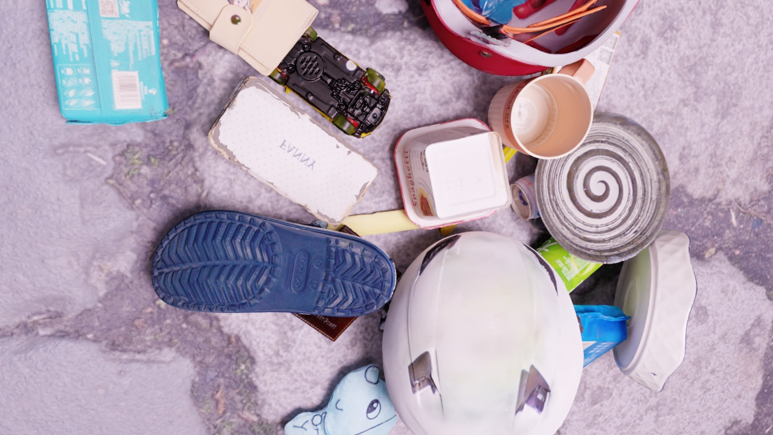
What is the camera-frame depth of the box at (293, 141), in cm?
58.6
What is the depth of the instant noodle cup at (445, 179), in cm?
59.3
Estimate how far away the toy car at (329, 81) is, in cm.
58.0
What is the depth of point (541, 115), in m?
0.550
